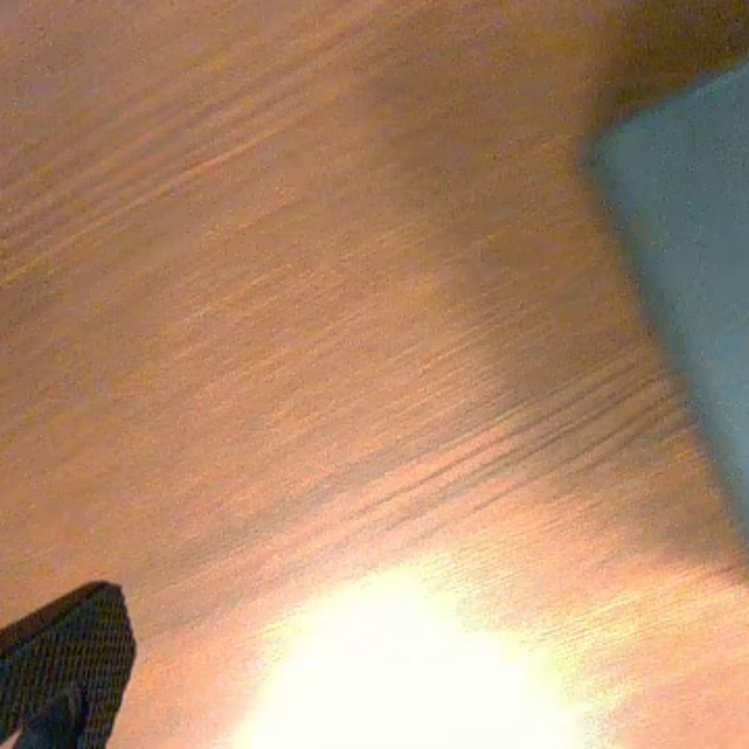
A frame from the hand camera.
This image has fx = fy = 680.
Query: Depth of the bright white glare at [390, 679] from the viewer?
(a) 303 mm
(b) 641 mm
Result: (a) 303 mm
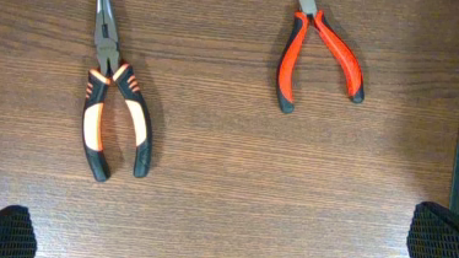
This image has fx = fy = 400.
Query: Depth of the long-nose pliers at [115, 71] from the viewer?
(a) 318 mm
(b) 189 mm
Result: (a) 318 mm
